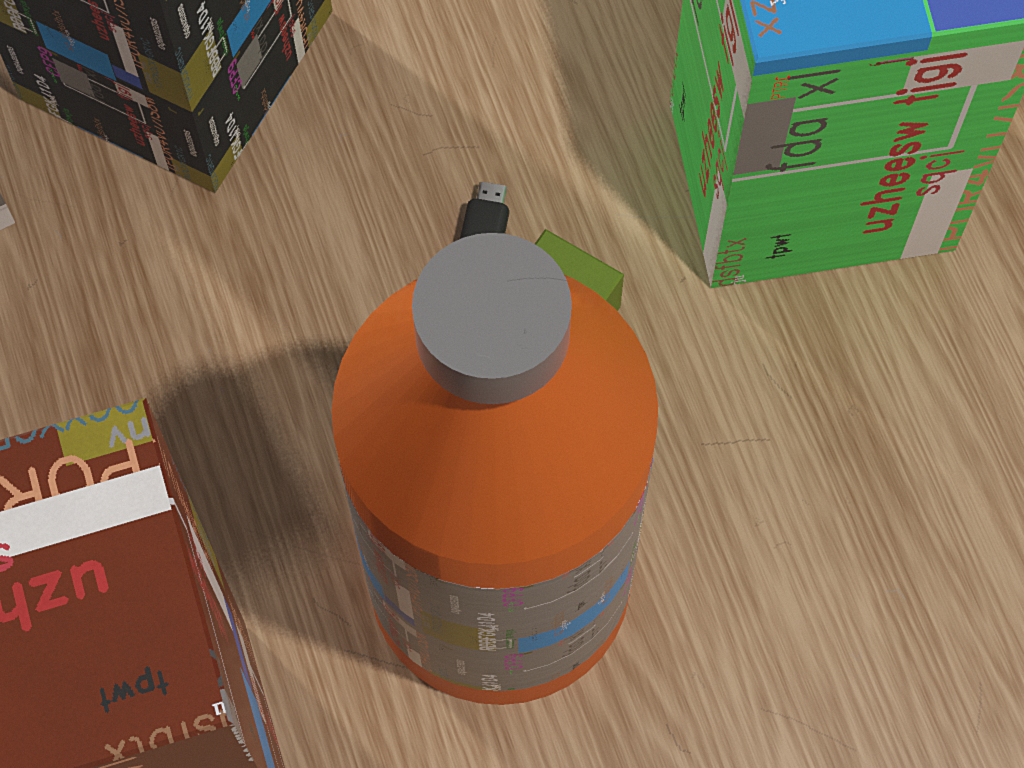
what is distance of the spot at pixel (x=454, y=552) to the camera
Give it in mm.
About 437 mm.
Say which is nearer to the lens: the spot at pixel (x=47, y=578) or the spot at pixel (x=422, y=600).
That would be the spot at pixel (x=47, y=578).
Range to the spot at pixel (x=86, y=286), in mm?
The camera is 596 mm from the spot at pixel (x=86, y=286).
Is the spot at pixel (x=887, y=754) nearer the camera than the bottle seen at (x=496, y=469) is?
No.
